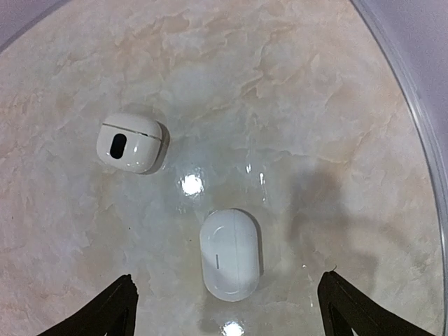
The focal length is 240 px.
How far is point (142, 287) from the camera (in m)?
0.174
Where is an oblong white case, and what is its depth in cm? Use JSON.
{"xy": [229, 255], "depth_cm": 15.0}
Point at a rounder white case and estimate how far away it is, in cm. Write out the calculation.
Pixel: (131, 142)
Edge pixels: (124, 170), (136, 114)
Size in the image = √((136 - 124)² + (170 - 114)²) = 57 px
Actual size ≈ 4.2 cm
Depth = focal length × actual size / size in the image = 240 × 4.2 / 57 = 17.7 cm
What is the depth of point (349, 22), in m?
0.185
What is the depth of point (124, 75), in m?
0.197
